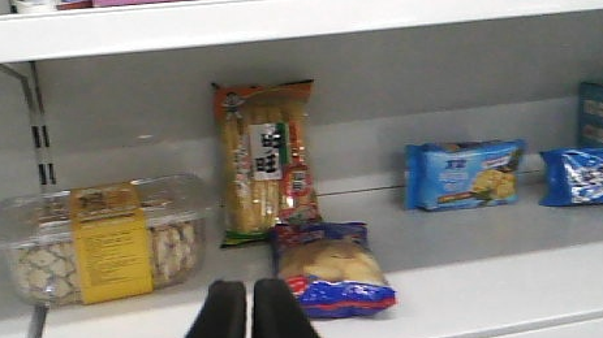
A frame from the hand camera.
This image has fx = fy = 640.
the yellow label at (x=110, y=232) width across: 7 cm
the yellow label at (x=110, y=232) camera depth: 63 cm
